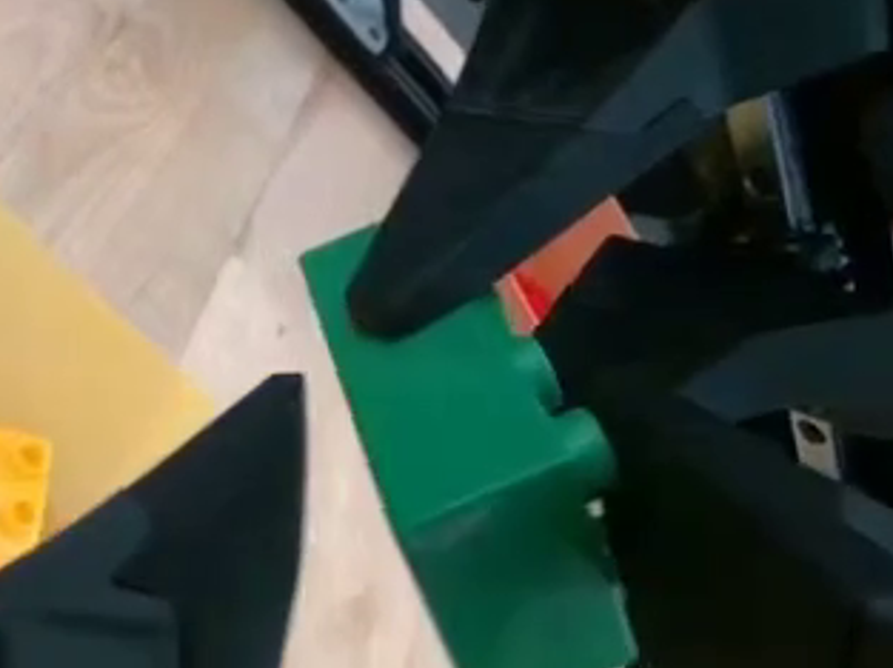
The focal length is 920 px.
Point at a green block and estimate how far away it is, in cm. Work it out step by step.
Location: (495, 469)
Edges: (383, 495), (577, 411)
Size in the image = √((577 - 383)² + (495 - 411)²) = 211 px
Physical size ≈ 2.2 cm
Depth = focal length × physical size / size in the image = 920 × 2.2 / 211 = 9.6 cm
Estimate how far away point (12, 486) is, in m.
0.234
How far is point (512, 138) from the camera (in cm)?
11.8
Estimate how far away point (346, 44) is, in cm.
54.9
